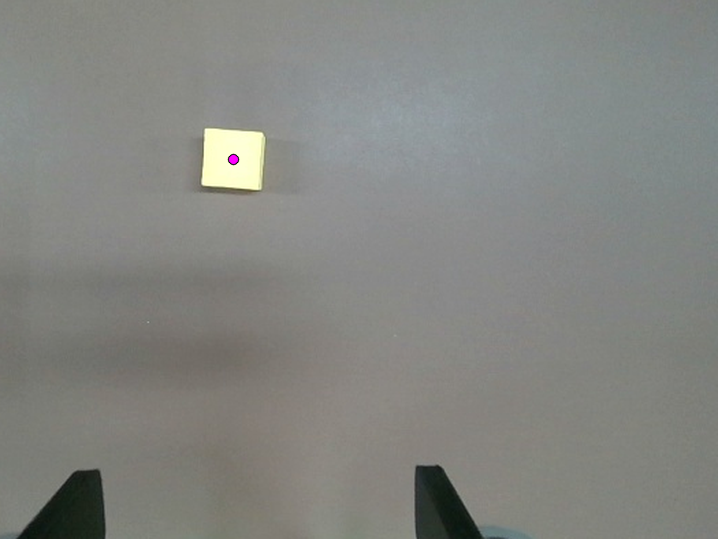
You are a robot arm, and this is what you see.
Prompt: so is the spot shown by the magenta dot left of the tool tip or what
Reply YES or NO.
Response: YES

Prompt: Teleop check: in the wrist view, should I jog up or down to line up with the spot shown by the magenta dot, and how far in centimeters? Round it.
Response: A correction of 14 centimeters up.

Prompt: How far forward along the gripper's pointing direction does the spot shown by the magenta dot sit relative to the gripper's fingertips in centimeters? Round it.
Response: 42 centimeters from the fingertips.

